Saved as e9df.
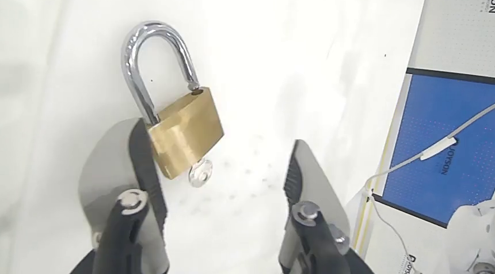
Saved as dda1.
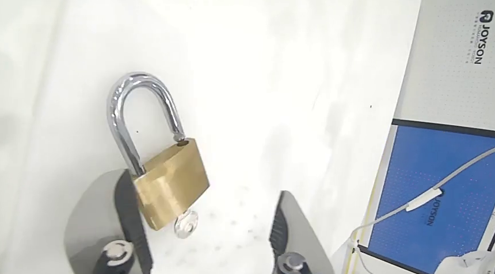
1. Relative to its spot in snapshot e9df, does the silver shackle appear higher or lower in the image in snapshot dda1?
Lower
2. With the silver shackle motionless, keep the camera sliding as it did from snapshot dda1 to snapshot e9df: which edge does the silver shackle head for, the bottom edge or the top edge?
The top edge
